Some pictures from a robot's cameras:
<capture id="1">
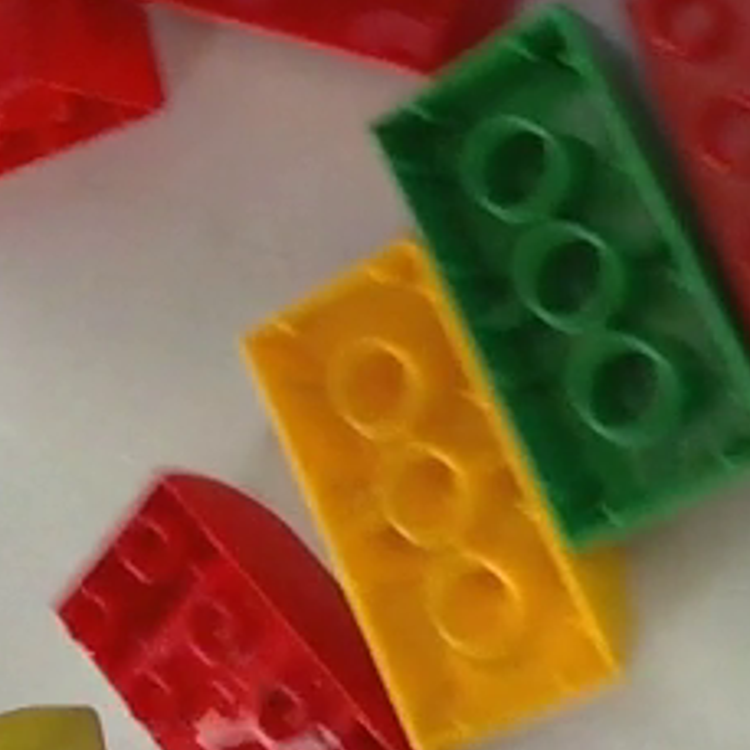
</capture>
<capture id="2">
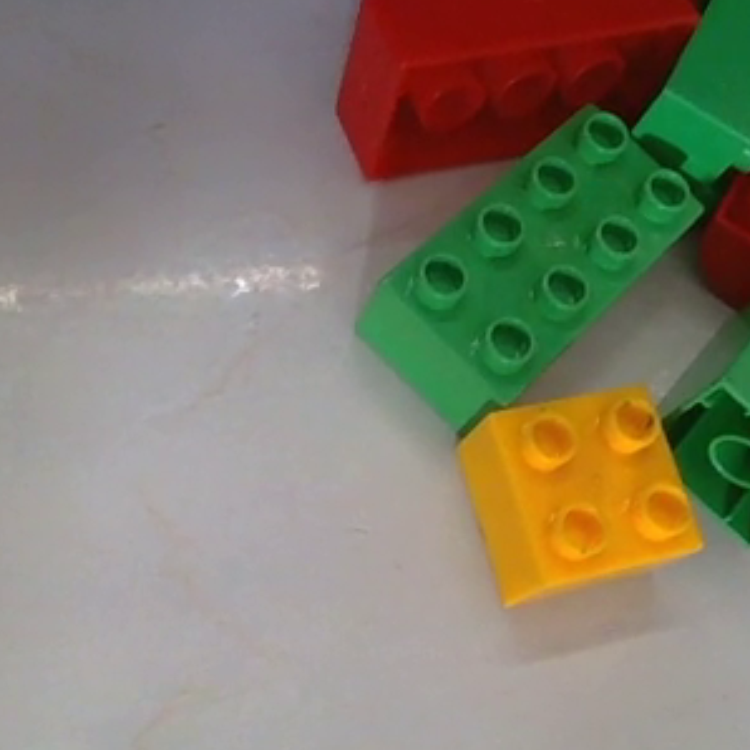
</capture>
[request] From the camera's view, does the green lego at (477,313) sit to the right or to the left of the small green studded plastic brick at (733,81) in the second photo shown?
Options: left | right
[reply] left
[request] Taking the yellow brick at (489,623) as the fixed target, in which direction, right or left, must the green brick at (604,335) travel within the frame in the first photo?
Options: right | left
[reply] left
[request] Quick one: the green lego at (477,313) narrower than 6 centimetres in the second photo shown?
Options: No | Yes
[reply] Yes
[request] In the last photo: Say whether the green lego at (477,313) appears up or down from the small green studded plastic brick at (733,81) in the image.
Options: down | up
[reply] down
